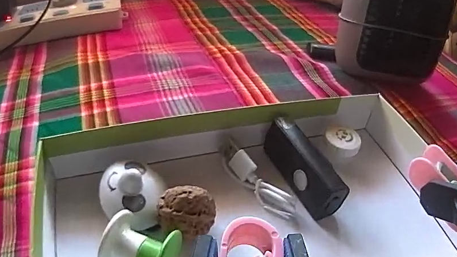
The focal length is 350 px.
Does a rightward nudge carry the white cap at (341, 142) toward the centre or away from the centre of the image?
Away from the centre.
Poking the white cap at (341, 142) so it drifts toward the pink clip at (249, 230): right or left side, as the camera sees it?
Right.
